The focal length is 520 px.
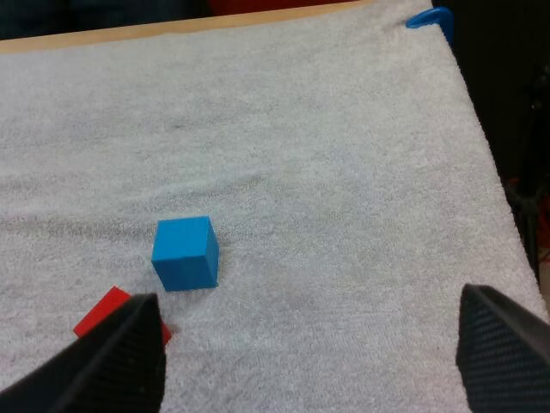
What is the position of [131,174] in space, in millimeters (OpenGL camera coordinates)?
(-140, 38, -494)

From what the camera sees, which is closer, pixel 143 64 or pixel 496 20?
pixel 143 64

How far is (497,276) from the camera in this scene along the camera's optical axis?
37.4cm

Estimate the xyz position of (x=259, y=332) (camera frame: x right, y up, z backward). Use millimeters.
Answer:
(-15, -82, -363)

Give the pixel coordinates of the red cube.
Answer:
(106, 311)

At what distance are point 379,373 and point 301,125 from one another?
0.874 ft

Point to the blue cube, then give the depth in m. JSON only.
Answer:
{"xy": [184, 252], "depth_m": 0.371}

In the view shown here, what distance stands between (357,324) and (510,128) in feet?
3.21

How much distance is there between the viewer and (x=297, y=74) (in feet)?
1.90

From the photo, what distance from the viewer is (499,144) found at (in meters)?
1.21

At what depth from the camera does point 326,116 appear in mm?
522

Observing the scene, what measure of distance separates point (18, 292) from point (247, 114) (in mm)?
268

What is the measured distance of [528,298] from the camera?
360 mm

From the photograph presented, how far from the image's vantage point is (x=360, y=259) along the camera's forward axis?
39.7cm

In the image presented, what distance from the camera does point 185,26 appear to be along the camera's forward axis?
68.7cm

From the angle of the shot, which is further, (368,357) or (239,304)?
(239,304)

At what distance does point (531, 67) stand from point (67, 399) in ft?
3.85

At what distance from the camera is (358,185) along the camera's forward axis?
1.480 ft

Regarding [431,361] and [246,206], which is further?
[246,206]
